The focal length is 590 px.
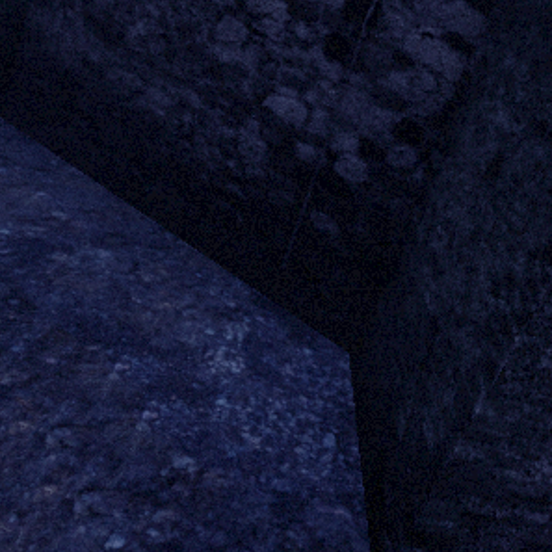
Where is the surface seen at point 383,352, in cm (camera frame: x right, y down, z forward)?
(60, 40, 323)

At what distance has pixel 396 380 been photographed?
9.57ft

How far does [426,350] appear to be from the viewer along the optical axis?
8.70 feet

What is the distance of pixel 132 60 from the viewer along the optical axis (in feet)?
14.7

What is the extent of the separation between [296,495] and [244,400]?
600 millimetres

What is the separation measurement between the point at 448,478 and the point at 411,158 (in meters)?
1.87

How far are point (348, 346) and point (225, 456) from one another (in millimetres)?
1309

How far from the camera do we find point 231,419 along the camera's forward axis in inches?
122

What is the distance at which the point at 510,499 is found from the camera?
222cm

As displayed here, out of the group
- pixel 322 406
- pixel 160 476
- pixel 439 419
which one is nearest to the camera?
pixel 439 419

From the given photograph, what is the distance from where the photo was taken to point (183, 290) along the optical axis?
3960 mm

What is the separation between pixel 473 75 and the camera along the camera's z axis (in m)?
3.08

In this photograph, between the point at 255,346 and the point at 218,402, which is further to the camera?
the point at 255,346

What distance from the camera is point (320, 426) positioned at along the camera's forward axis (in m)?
3.24

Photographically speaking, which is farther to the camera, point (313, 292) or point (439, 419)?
point (313, 292)

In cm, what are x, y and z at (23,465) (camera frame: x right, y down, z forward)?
(-92, 69, 254)

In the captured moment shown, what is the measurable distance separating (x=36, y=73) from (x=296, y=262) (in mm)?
2880

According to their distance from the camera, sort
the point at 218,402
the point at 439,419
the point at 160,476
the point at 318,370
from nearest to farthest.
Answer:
1. the point at 439,419
2. the point at 160,476
3. the point at 218,402
4. the point at 318,370

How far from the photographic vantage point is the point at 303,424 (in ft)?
10.5

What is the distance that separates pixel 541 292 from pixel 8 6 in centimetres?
488

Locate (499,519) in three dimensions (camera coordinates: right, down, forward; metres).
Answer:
(0.85, 0.90, 2.27)

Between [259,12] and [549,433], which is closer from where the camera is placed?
[549,433]

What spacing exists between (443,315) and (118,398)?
1.54 m
